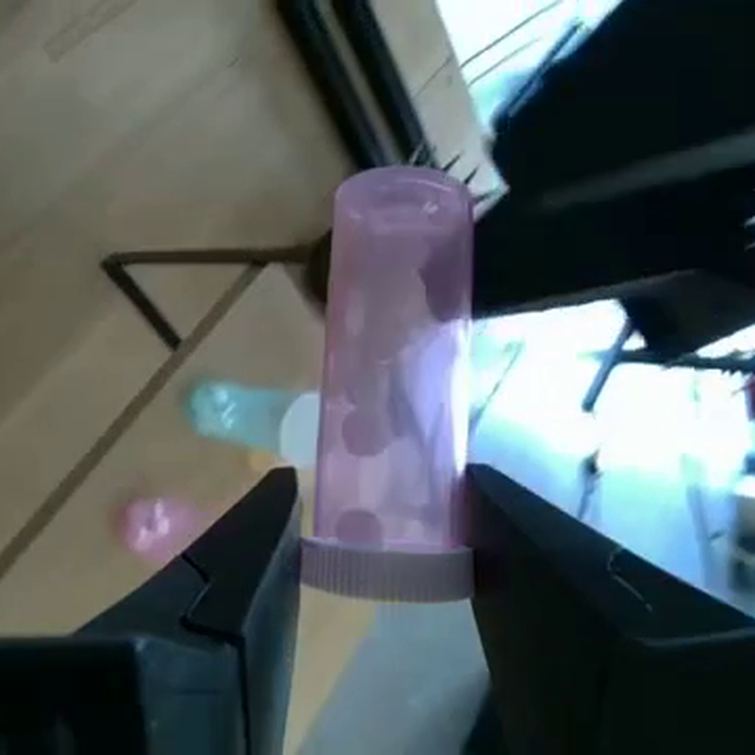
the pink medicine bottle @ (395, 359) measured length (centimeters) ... 7.6
